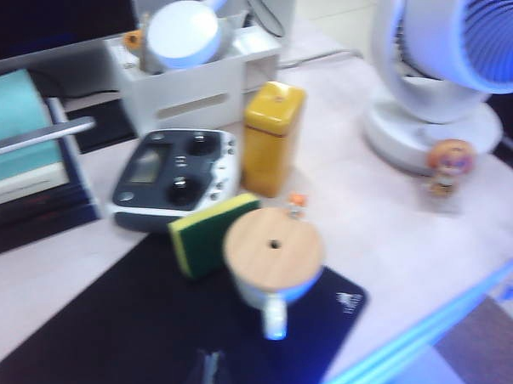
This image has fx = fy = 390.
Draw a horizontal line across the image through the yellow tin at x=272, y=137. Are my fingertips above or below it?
In the image, the fingertips are below the yellow tin at x=272, y=137.

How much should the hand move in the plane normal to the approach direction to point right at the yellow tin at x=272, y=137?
Aligning the claw with the yellow tin at x=272, y=137 in the gripper's own frame takes 3.6 centimetres right and 7.7 centimetres down.

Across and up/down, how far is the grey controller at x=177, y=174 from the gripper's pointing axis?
The sideways and vertical offset from the gripper's axis to the grey controller at x=177, y=174 is 8.7 centimetres left and 12.9 centimetres down.

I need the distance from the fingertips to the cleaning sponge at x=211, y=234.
About 34.5 centimetres from the cleaning sponge at x=211, y=234.

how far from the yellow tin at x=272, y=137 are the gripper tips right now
The fingertips are 39.8 centimetres from the yellow tin at x=272, y=137.

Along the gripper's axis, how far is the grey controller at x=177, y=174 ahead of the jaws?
Close to 39.3 centimetres.

